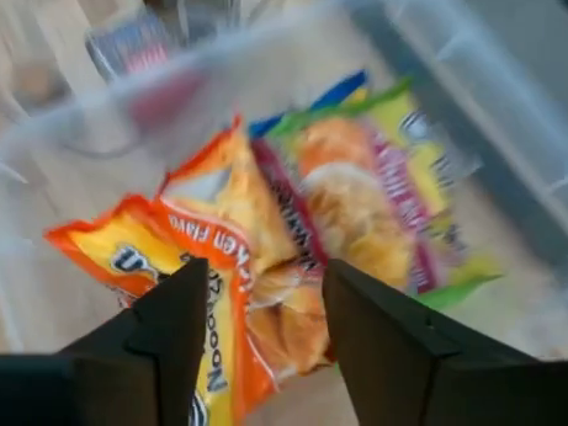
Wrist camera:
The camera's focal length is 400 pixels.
The lateral correction needed for the orange noodle pack seen at (125,260) is to the left.
Along the tool axis, the orange noodle pack seen at (125,260) sits beyond the tool tip by 5.0 centimeters.
